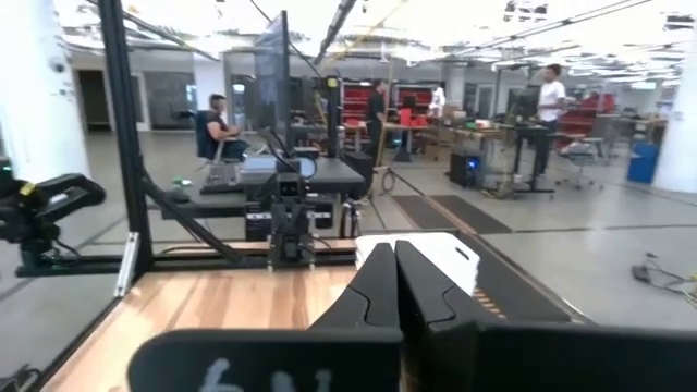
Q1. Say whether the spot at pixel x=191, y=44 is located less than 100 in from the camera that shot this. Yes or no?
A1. No

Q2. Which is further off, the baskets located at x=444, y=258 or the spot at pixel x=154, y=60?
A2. The spot at pixel x=154, y=60

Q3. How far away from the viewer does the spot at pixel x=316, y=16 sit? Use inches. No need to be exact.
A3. 172 in

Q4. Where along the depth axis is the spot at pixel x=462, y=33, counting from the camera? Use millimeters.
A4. 4837 mm

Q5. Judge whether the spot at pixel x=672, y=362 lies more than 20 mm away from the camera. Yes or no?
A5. Yes

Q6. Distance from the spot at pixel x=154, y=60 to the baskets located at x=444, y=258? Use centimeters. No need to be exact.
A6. 496 cm

